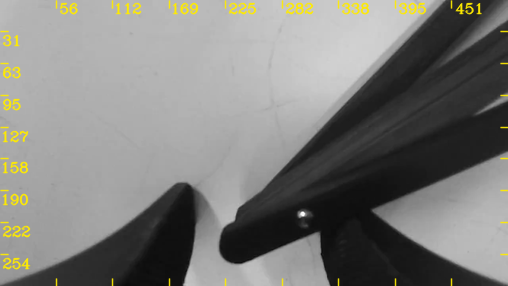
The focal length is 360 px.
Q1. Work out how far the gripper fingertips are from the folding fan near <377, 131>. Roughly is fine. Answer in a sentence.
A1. The distance from the fingertips to the folding fan near <377, 131> is 2 inches.

